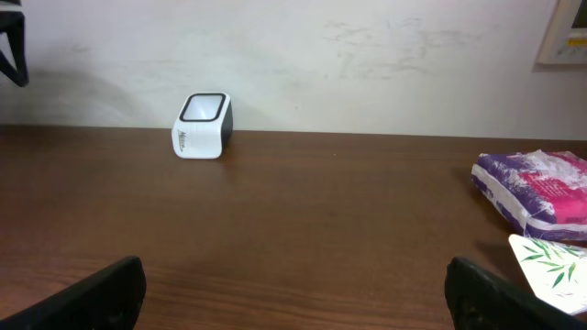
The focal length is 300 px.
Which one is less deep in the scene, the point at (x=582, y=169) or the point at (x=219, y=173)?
the point at (x=582, y=169)

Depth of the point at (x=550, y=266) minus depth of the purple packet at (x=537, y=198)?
around -0.048 meters

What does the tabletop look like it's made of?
It looks like dark brown wood or a wood-effect laminate.

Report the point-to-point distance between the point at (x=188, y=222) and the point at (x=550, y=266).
around 0.391 meters

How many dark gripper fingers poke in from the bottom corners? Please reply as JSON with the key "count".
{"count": 2}

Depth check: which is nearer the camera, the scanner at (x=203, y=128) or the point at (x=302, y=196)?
the point at (x=302, y=196)

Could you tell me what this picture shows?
A brown wooden table against a pale wall holds a small white device with a dark front panel, with colourful packaging on the right and dark gripper fingers at the lower edges.

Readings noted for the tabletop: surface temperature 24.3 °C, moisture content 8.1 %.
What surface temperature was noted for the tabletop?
The tabletop's surface temperature was noted as 24.3 °C.

